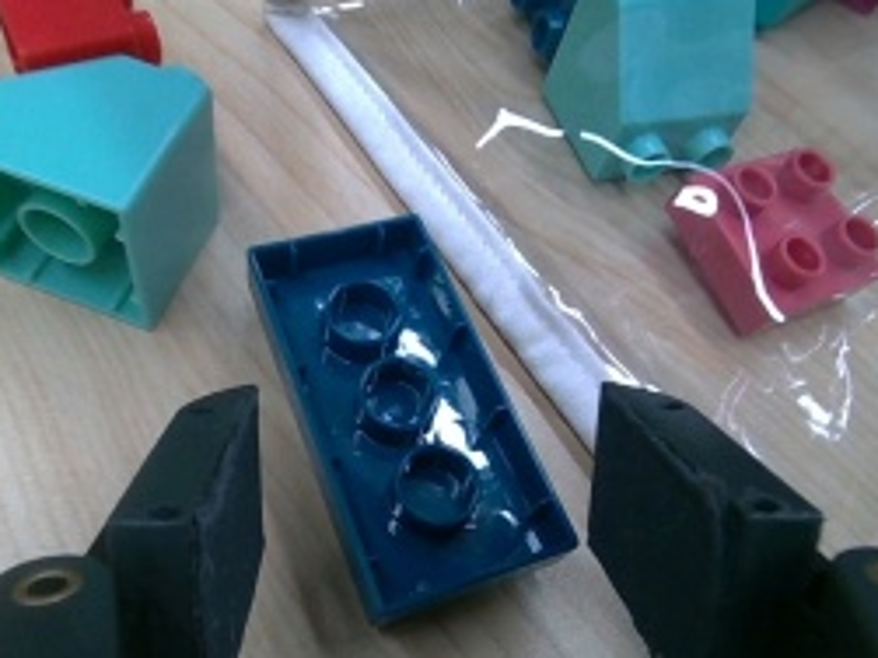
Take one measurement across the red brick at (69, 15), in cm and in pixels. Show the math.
Actual size ≈ 2.2 cm
Endpoints: (1, 21), (137, 10)
Size in pixels = sqrt((137 - 1)^2 + (21 - 10)^2) = 136 px
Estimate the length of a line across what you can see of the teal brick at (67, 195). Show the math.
Actual size ≈ 4.1 cm
Endpoints: (34, 284), (120, 58)
Size in pixels = sqrt((120 - 34)^2 + (284 - 58)^2) = 242 px
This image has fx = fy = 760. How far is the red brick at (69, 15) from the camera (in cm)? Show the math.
Depth = focal length * actual size / size in pixels = 760 * 2.2 / 136 = 12.3 cm
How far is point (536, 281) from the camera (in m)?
0.140
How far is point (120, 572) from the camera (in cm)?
6.7
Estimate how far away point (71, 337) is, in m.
0.131
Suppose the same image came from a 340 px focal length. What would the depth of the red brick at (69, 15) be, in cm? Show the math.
Depth = focal length * actual size / size in pixels = 340 * 2.2 / 136 = 5.5 cm
